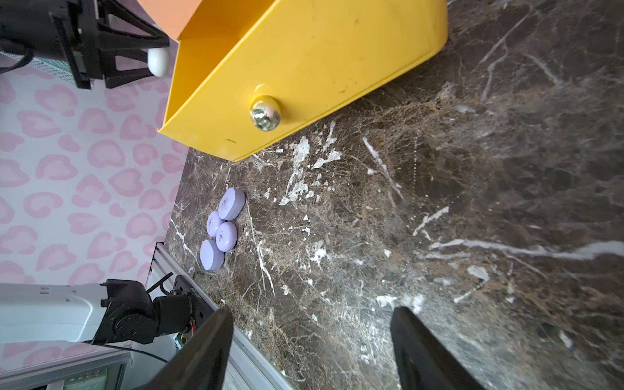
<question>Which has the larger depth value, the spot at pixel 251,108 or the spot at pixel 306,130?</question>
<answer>The spot at pixel 306,130 lies farther out.</answer>
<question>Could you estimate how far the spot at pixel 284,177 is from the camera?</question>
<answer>It's 350 mm away.</answer>
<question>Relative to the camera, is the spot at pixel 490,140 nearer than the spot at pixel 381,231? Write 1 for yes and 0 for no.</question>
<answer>1</answer>
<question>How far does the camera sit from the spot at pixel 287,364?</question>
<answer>Roughly 278 mm.</answer>
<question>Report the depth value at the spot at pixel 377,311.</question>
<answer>Roughly 221 mm from the viewpoint.</answer>
